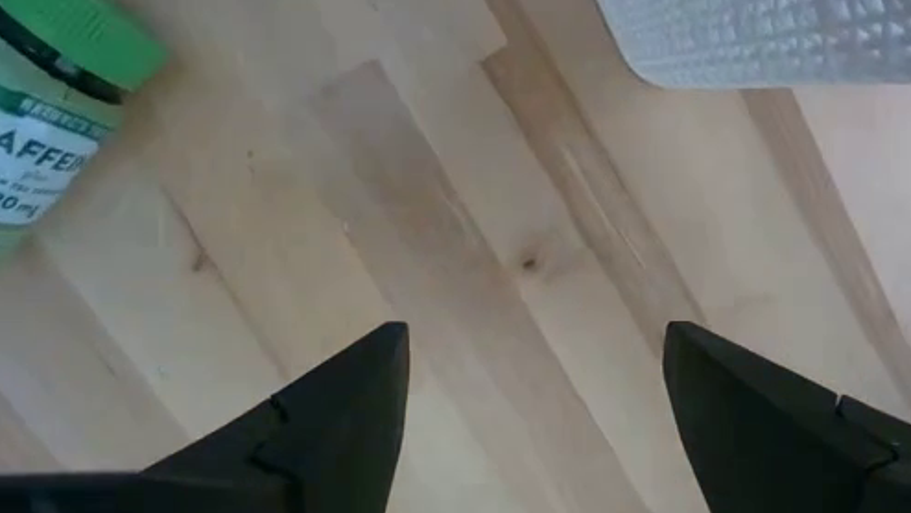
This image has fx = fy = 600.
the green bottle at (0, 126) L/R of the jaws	Left.
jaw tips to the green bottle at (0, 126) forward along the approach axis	7.2 centimetres.
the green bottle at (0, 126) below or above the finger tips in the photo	Above.
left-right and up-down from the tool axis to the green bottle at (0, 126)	Left: 14.9 centimetres; up: 3.1 centimetres.
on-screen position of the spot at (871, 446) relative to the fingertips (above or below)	Below.
